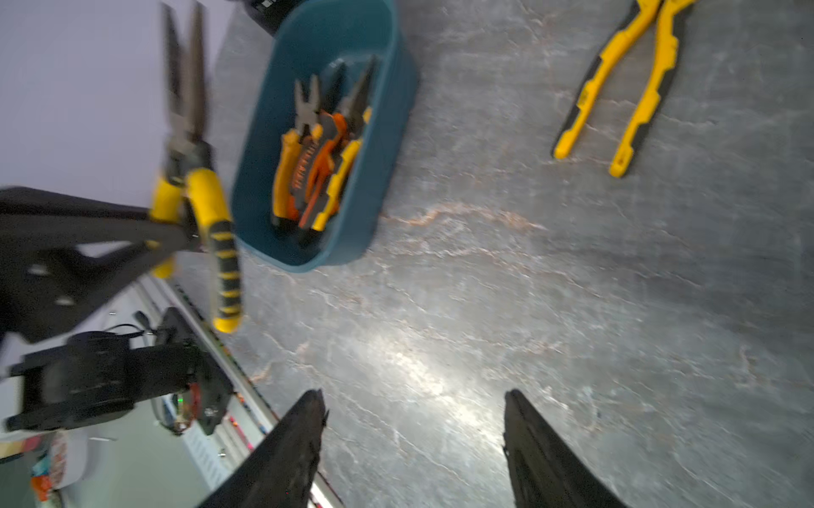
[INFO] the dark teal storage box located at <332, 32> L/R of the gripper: Left
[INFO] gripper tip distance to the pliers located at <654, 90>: 9.5 inches
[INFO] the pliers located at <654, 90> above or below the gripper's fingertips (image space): Above
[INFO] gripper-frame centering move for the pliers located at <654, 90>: Right by 6.4 inches; up by 3.5 inches
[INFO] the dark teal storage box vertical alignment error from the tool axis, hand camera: Up by 5.7 inches
